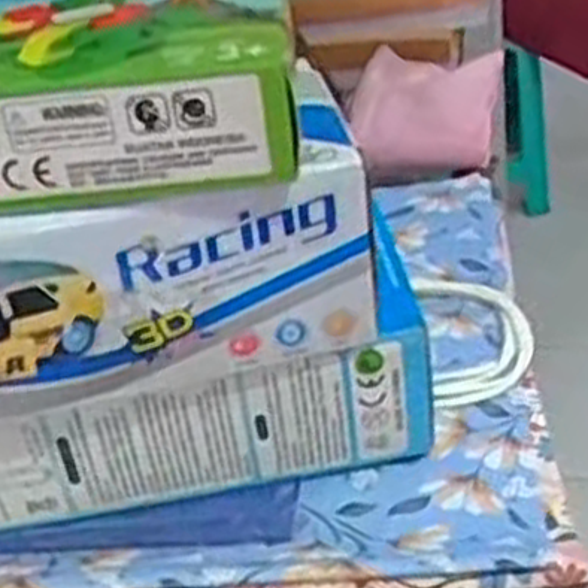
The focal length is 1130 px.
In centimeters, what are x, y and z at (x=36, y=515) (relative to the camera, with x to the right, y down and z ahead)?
(-10.1, 8.7, 44.5)

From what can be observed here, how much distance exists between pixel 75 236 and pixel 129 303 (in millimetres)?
30

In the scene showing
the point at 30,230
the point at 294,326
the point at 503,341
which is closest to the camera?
the point at 30,230

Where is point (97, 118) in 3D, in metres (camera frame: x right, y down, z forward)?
(-0.058, -0.051, 0.345)

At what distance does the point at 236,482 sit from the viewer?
45.1cm

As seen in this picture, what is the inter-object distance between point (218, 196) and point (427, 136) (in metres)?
0.30

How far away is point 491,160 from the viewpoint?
67.8 centimetres

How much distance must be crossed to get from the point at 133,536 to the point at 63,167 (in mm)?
156

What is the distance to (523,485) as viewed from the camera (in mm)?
440

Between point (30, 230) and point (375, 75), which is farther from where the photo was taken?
point (375, 75)

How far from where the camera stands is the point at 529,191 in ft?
7.91

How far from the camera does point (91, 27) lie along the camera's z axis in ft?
1.21

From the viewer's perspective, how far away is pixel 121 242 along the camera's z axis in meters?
0.37

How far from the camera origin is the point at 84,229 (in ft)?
1.21

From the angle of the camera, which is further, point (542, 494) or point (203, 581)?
point (542, 494)

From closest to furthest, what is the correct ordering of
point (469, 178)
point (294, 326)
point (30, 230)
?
point (30, 230)
point (294, 326)
point (469, 178)

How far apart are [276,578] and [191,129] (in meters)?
0.16

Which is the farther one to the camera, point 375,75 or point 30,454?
point 375,75

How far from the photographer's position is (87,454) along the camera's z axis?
43.1 cm

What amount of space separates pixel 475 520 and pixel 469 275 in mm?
171

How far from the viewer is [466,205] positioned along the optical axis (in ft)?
2.03

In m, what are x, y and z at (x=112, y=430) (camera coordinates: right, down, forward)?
(-0.068, 0.051, 0.425)

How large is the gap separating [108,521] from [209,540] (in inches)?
1.74
